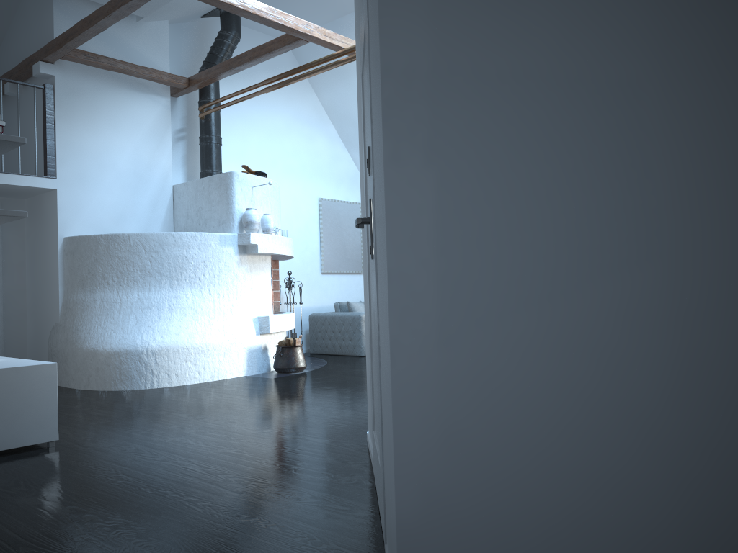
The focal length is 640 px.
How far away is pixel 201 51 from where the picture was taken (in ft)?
28.3

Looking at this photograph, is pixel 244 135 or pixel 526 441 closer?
pixel 526 441

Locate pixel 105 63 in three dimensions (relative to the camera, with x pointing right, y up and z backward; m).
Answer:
(-2.93, 2.37, -7.11)

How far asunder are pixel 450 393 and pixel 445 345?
0.36 feet

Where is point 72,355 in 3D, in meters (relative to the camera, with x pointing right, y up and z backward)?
(-3.03, -0.81, -6.53)

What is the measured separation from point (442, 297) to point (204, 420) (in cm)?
349

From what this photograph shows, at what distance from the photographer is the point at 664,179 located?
45.3 inches

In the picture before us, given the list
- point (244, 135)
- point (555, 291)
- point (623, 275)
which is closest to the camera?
point (623, 275)

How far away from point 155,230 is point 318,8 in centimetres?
374

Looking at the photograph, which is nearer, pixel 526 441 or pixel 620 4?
pixel 620 4

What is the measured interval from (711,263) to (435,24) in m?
0.81

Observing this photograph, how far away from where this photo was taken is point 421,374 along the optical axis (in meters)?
1.51

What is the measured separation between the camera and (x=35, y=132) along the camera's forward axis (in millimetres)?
6829

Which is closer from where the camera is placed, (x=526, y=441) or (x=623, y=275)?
(x=623, y=275)

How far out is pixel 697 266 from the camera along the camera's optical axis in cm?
111

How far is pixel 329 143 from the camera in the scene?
34.0 ft

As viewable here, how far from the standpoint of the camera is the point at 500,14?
137 cm

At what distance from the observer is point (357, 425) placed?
13.8 ft

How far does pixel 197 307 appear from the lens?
6.79m

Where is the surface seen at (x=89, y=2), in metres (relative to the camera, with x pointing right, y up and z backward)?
(-3.19, 3.13, -7.29)

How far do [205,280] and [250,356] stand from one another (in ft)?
3.28

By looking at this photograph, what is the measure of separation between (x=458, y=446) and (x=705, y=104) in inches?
33.6

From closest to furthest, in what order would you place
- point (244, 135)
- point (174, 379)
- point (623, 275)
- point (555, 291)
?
point (623, 275), point (555, 291), point (174, 379), point (244, 135)
